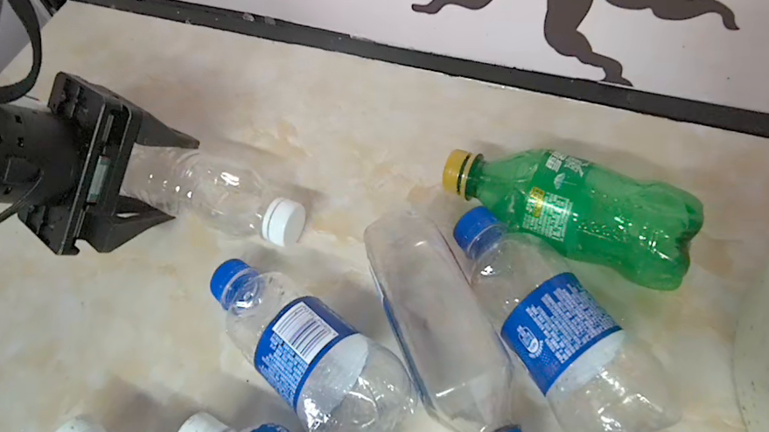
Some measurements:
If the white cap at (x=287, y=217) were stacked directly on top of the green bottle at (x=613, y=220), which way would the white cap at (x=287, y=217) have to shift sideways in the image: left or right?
right
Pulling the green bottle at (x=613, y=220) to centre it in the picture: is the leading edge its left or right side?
left
